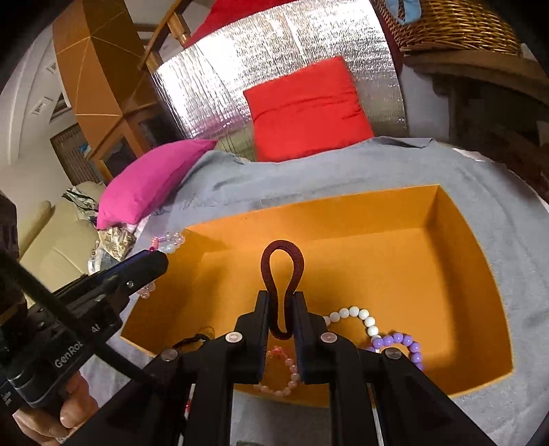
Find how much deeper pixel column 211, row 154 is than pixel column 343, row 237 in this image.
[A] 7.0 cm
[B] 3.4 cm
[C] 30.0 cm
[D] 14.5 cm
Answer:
C
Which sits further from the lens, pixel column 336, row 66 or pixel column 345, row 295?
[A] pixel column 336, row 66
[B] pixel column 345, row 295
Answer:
A
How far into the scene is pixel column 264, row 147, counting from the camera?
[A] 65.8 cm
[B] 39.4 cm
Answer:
A
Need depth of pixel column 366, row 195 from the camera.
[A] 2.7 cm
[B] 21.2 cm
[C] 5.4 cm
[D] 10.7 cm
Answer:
B
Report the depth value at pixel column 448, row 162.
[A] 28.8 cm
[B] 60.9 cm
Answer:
A
